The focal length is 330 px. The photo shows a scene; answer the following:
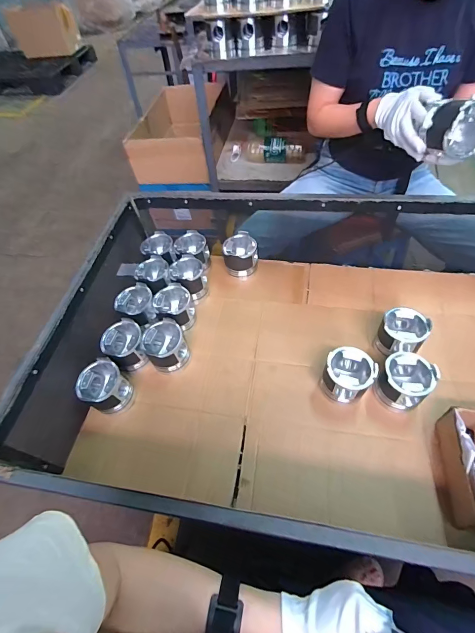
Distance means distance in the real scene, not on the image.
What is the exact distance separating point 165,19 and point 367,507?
2.147m

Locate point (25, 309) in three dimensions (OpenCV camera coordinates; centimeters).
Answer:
(-114.0, -3.9, 176.8)

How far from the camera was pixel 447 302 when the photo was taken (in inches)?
34.96

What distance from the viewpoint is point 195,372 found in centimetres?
81.1

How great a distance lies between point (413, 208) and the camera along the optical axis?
0.808 meters

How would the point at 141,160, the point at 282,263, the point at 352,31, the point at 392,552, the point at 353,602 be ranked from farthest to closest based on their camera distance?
the point at 141,160
the point at 282,263
the point at 352,31
the point at 392,552
the point at 353,602

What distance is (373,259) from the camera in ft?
3.599

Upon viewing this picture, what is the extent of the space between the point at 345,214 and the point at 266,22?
0.668m

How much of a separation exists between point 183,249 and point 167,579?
0.801m

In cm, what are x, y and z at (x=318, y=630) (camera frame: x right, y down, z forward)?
(8.0, 31.2, 32.6)

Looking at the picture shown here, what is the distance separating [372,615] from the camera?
326 millimetres

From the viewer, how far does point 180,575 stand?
1.218 feet

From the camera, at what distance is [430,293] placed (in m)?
0.908

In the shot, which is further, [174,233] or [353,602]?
[174,233]

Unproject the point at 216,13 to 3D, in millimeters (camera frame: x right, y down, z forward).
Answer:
(-69, -981, 1061)

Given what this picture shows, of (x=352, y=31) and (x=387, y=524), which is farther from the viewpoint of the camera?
(x=352, y=31)

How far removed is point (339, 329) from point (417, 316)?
0.183m

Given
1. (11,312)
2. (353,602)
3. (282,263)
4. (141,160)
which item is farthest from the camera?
(11,312)

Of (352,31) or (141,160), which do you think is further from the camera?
(141,160)

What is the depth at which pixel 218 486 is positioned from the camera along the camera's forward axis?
2.173 ft

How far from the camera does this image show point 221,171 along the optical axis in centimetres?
150.0

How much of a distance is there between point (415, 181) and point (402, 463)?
790 mm

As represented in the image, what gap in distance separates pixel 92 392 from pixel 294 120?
135.4cm
